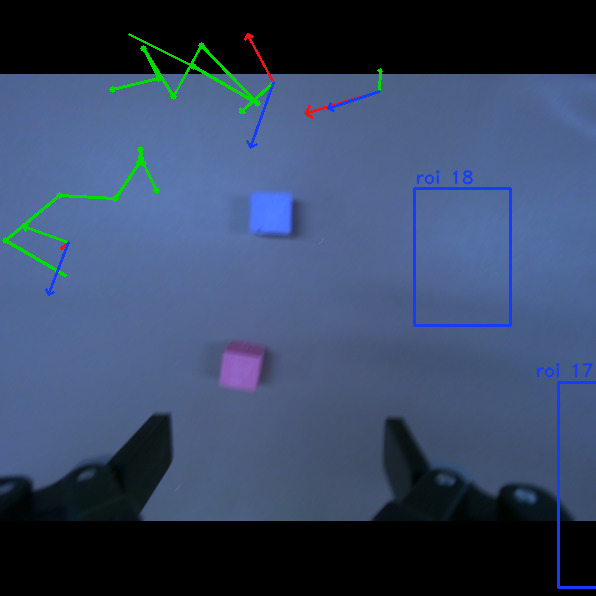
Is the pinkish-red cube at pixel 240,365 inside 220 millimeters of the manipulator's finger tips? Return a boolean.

False

